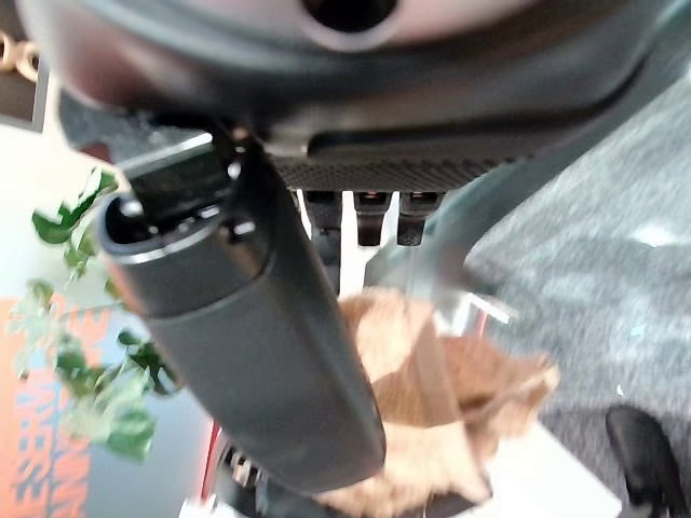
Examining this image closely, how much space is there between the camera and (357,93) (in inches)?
2.00

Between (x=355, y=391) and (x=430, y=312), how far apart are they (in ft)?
0.281

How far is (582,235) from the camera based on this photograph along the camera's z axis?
0.558m

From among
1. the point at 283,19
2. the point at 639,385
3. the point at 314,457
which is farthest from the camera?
the point at 639,385

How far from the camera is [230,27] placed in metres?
0.044

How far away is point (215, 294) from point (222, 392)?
0.032 metres

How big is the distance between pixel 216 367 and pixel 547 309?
668 millimetres

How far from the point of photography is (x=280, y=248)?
2.52 inches

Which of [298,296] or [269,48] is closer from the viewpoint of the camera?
[269,48]

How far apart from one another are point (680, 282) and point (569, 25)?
0.635 meters

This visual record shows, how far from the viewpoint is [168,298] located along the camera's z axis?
0.063m

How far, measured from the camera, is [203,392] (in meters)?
0.080

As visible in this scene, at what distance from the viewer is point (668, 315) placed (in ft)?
1.562

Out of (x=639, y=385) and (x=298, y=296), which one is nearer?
(x=298, y=296)

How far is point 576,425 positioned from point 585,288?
24.0 centimetres

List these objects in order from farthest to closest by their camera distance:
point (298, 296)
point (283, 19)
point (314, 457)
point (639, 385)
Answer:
point (639, 385) > point (314, 457) > point (298, 296) > point (283, 19)

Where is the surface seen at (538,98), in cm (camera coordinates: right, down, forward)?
(3.0, -2.7, 5.0)

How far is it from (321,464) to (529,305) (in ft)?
2.098

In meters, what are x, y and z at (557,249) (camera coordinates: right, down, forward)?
(0.387, -0.035, 0.586)

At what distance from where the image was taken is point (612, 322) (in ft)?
1.731

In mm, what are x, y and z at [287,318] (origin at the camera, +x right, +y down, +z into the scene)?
(-12, 10, 68)

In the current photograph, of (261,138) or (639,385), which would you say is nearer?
(261,138)

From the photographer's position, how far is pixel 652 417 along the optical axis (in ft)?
1.583
